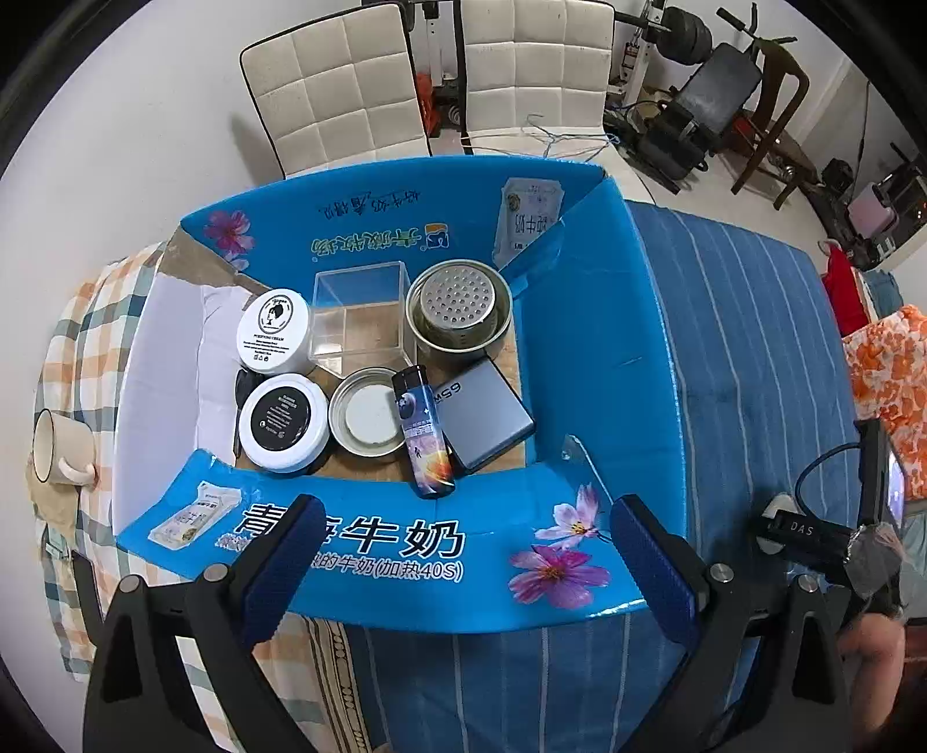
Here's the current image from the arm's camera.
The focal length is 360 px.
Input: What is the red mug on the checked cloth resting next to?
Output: The mug is white or cream, not red; it's near the box
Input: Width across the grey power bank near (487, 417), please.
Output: 0.051 m
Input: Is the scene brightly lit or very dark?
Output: Brightly lit
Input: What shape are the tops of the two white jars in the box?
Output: Round
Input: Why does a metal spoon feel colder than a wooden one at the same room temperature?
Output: Metal conducts heat away from your hand faster than wood does.
